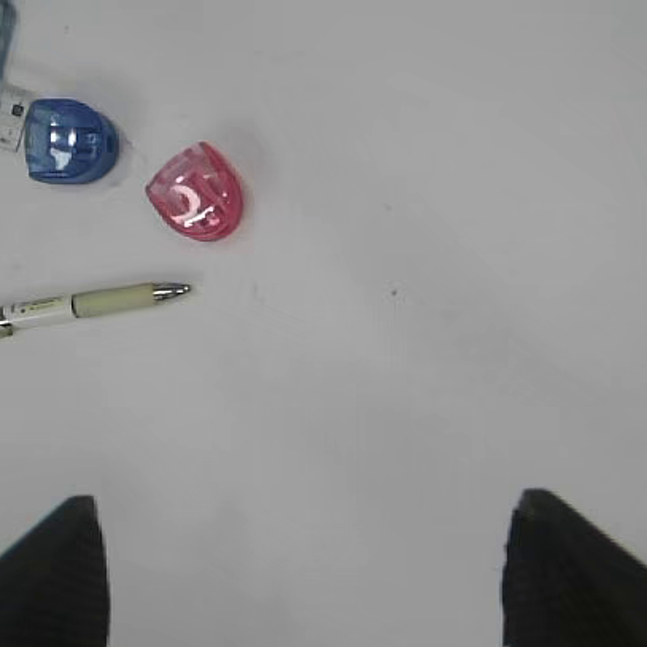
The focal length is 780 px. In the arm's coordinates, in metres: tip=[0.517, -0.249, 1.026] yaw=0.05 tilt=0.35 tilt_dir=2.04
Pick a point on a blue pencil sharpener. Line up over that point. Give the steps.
Blue pencil sharpener: at (70, 139)
Spot straight below the gripper: (367, 351)
Offset right in the image ≈ -0.134 m
Offset up in the image ≈ 0.096 m
Image right, in the arm's axes = (cos(yaw), sin(yaw)) = (cos(0.05), sin(0.05)) = (0.999, 0.050)
Image up, in the arm's axes = (-sin(yaw), cos(yaw)) = (-0.050, 0.999)
Move = offset right * image right + offset up * image up = -0.134 * (0.999, 0.050) + 0.096 * (-0.050, 0.999) = (-0.139, 0.089) m
Target = tip + move = (0.517, -0.249) + (-0.139, 0.089) = (0.378, -0.160) m
Distance to move = sqrt((-0.139)^2 + 0.089^2) = 0.165 m
Already lined up (within 0.02 m)? 0.165 >= 0.02, so no
